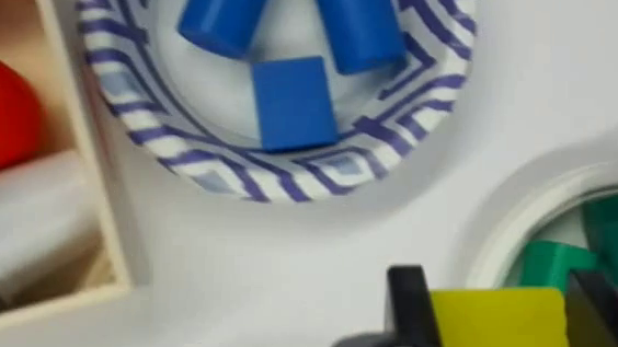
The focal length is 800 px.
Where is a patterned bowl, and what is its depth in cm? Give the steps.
Location: (179, 94)
Edge pixels: (79, 19), (475, 19)
Size in pixels = 475 − 79 = 396 px
Actual size ≈ 15.1 cm
Distance from the camera = focal length × actual size ÷ size in pixels = 800 × 15.1 ÷ 396 = 30.5 cm
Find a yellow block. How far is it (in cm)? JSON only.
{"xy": [500, 324], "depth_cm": 17.5}
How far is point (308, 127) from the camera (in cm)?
32.5
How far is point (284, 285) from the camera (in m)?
0.341
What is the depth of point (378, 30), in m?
0.319
